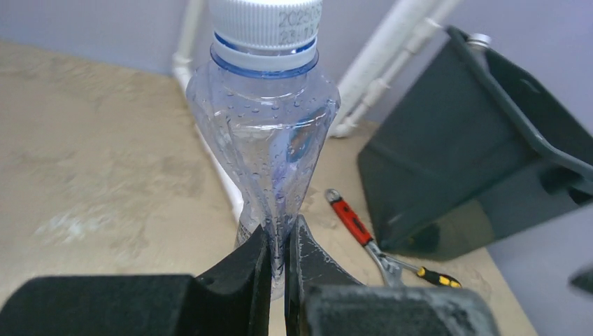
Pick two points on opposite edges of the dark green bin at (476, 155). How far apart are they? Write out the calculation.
Physical size ≈ 43.0 cm
Edge pixels: (418, 256), (541, 84)
Apparent size = sqrt((541 - 418)^2 + (256 - 84)^2) = 211 px
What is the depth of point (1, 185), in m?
0.374
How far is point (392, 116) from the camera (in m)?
0.634
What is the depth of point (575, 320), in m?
0.661
